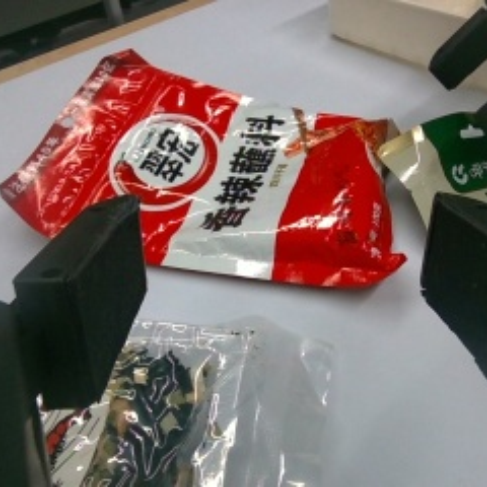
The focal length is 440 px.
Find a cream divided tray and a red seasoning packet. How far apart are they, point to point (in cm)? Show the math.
Cream divided tray: pixel (402, 27), depth ≈ 35.3 cm
Red seasoning packet: pixel (250, 173), depth ≈ 27.3 cm
Offset across the image ≈ 17.8 cm
Depth offset = 35.3 - 27.3 = 8.0 cm
Distance = sqrt(offset across the image^2 + depth offset^2) = sqrt(17.8^2 + 8.0^2) = 19.5 cm
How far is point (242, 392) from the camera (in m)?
0.177
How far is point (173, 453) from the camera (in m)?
0.158
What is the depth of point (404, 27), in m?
0.352
